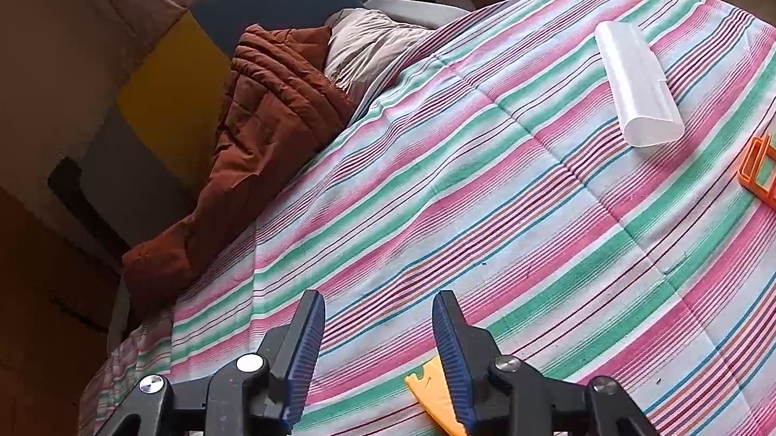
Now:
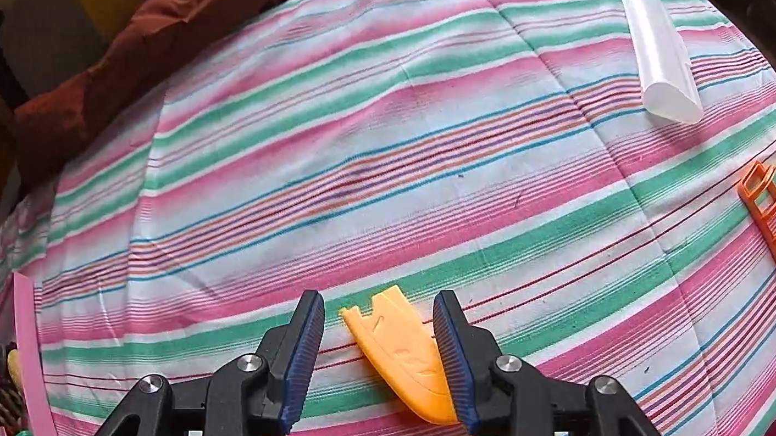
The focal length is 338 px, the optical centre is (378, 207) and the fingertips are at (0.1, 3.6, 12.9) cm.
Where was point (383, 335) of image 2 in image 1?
[431, 389]
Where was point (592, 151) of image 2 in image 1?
[586, 209]
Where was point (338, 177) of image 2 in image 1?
[397, 284]
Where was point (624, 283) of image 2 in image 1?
[626, 313]
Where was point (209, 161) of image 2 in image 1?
[302, 287]
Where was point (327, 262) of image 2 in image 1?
[396, 348]
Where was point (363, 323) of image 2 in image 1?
[418, 384]
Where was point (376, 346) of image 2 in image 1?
[427, 399]
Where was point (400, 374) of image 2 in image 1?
[443, 415]
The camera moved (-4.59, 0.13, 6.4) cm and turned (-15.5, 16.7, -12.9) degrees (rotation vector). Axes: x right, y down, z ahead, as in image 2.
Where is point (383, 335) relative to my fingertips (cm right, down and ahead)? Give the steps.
Match in image 1: (431, 389)
Lens distortion: noticeable, but triangulation still works here
Corrected for the turn = (431, 389) rotated by (15.5, -16.7, 12.9) degrees = (303, 281)
Shift in x = 303 - 383 = -80 px
Pixels from centre = 303 - 378 = -75 px
Depth = (focal length · move right - pixels from centre · move ahead) / shift = (338 · (-4.59) - (-75) · 6.4) / (-80) = (-1551.42 - (-480)) / (-80) = -1071.42 / (-80) = 13.4 cm
Right of the camera ≈ 0.2 cm
Down from the camera ≈ 5.3 cm
From the fingertips = (right, down, depth) - fingertips = (0.2, 5.3, 13.4) - (0.1, 3.6, 12.9) = (0.1, 1.7, 0.5) cm
Between the fingers? maybe
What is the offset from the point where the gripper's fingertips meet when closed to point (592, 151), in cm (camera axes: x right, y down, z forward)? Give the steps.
Match in image 1: (586, 209)
Lens distortion: noticeable, but triangulation still works here
Corrected for the turn = (586, 209) rotated by (15.5, -16.7, 12.9) degrees = (475, 153)
Shift in x = 475 - 592 = -117 px
Pixels from centre = 475 - 378 = 97 px
Depth = (focal length · move right - pixels from centre · move ahead) / shift = (338 · (-4.59) - 97 · 6.4) / (-117) = (-1551.42 - 620.8) / (-117) = -2172.22 / (-117) = 18.6 cm
Right of the camera ≈ 14.0 cm
Down from the camera ≈ -3.6 cm
From the fingertips = (right, down, depth) - fingertips = (14.0, -3.6, 18.6) - (0.1, 3.6, 12.9) = (13.9, -7.2, 5.7) cm
Between the fingers? no
